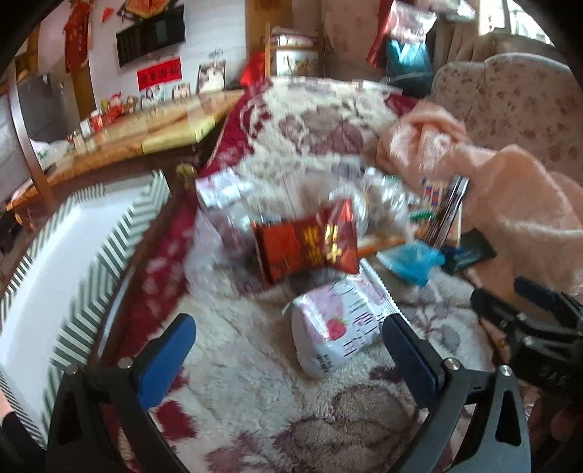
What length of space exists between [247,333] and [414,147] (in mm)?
408

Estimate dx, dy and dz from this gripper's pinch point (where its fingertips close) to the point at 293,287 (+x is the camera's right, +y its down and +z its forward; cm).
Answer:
(0.4, -0.6, 4.1)

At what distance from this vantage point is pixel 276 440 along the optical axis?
102 mm

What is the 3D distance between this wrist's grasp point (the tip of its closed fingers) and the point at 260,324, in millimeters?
40

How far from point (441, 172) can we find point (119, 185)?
47.3cm

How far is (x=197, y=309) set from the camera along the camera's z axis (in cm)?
16.8

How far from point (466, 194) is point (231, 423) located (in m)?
0.353

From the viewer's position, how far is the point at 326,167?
32.9 centimetres

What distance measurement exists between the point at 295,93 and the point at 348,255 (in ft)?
1.524

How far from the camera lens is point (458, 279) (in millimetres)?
193

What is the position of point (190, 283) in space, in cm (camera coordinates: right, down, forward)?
(-8.7, 2.9, 18.3)

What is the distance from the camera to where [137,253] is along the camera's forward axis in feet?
0.633

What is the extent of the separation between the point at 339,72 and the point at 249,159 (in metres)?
1.162

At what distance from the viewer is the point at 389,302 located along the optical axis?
0.156m

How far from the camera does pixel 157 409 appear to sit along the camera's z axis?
110mm

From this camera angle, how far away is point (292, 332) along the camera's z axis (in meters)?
0.149

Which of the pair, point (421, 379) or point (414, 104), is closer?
point (421, 379)

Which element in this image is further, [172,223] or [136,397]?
[172,223]

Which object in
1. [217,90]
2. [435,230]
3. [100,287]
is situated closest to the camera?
[100,287]

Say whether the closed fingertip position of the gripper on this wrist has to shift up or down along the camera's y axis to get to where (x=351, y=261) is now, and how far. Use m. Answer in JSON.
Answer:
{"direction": "up", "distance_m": 0.027}

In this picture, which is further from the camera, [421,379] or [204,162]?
[204,162]

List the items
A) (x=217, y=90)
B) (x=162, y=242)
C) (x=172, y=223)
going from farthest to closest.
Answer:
(x=217, y=90) > (x=172, y=223) > (x=162, y=242)

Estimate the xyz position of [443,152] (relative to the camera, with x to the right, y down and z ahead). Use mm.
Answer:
(250, -159, 270)

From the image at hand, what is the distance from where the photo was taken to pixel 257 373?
13.4cm

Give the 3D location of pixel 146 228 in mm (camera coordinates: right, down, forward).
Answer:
(-156, -25, 210)

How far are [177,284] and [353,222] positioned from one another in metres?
0.157

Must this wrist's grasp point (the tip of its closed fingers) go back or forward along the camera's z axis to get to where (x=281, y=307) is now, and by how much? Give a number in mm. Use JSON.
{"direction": "forward", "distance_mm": 37}
